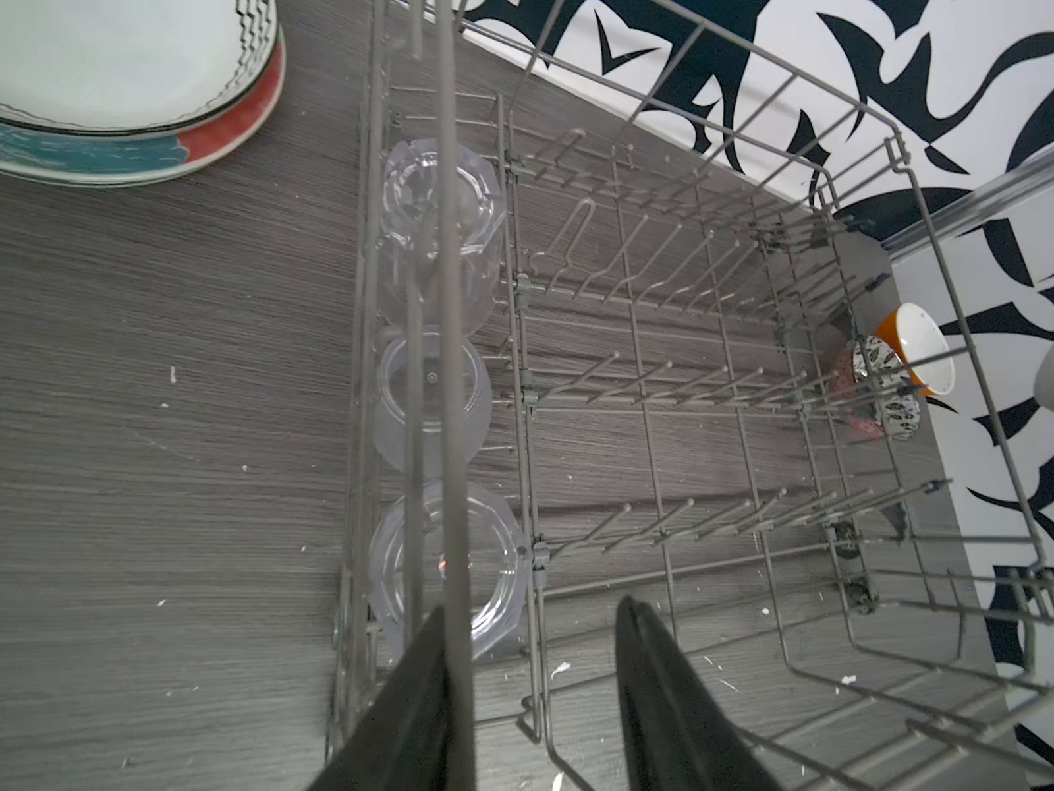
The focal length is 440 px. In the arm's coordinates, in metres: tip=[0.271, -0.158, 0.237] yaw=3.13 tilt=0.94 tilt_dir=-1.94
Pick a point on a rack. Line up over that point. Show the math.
Rack: at (683, 289)
Where the gripper would land: (383, 592)
Error right in the image ≈ 0.271 m
Error up in the image ≈ 0.272 m
Image right, in the arm's axes = (cos(yaw), sin(yaw)) = (cos(3.13), sin(3.13)) = (-1.000, 0.012)
Image up, in the arm's axes = (-sin(yaw), cos(yaw)) = (-0.012, -1.000)
Move = error right · image right + error up · image up = 0.271 · (-1.000, 0.012) + 0.272 · (-0.012, -1.000) = (-0.274, -0.269) m
New position = tip + move = (0.271, -0.158) + (-0.274, -0.269) = (-0.003, -0.427) m
Length of the move = √((-0.274)² + (-0.269)²) = 0.384 m
Lined up before the move (within 0.02 m)? 0.384 ≥ 0.02, so no
